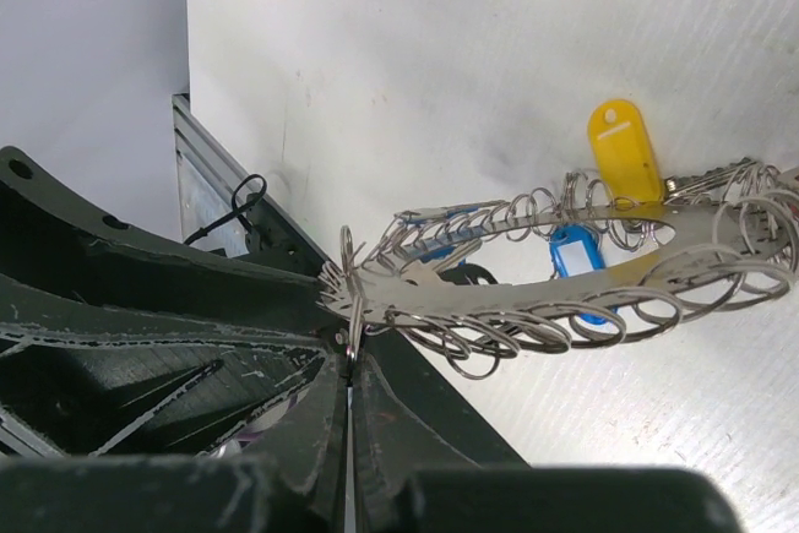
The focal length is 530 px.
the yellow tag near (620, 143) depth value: 21.5 centimetres
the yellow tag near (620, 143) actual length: 4.2 centimetres
